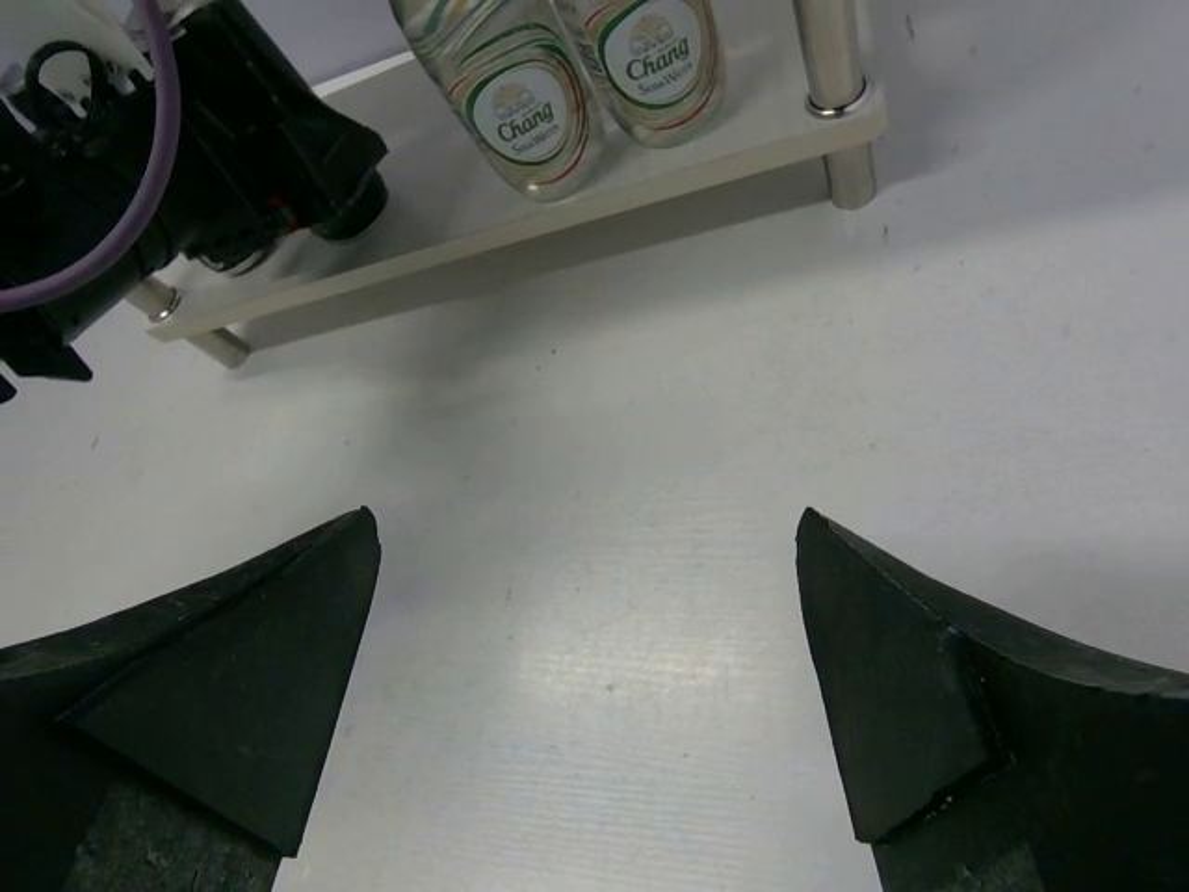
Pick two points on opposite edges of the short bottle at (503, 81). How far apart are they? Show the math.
Real size ≈ 6.0 cm
Edges: (457, 114), (564, 40)
Size in the image = √((564 − 457)² + (114 − 40)²) = 130 px
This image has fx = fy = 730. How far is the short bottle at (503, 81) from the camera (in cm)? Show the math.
Distance from the camera = focal length × real size ÷ size in the image = 730 × 6.0 ÷ 130 = 33.7 cm
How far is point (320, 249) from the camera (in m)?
0.465
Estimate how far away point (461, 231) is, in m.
0.416
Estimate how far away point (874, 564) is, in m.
0.111
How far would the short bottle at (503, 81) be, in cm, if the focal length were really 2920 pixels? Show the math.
Distance from the camera = focal length × real size ÷ size in the image = 2920 × 6.0 ÷ 130 = 134.8 cm
